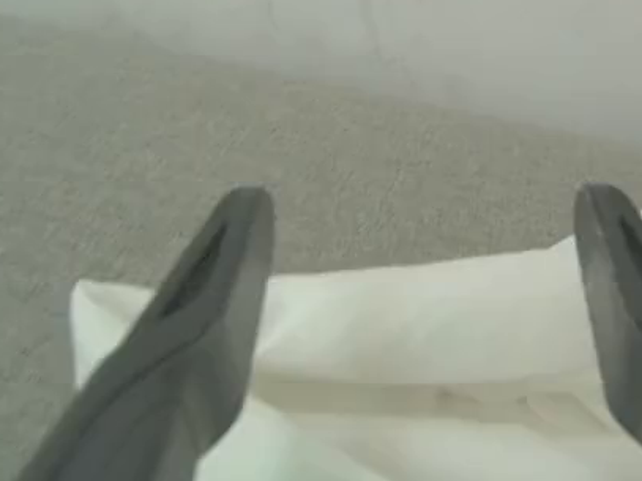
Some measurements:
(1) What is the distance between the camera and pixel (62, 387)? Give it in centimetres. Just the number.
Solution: 21.2
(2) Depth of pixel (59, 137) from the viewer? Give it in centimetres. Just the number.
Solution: 29.4
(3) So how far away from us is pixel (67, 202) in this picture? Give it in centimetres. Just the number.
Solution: 26.5
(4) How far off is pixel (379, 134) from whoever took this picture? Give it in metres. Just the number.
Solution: 0.313
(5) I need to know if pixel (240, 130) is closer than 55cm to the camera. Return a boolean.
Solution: true
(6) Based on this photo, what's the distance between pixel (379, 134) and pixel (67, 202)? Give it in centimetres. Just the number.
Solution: 11.6
